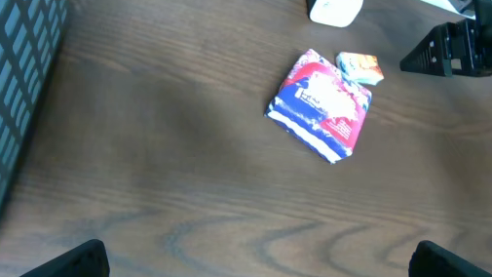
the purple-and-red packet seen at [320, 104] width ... 13 centimeters.
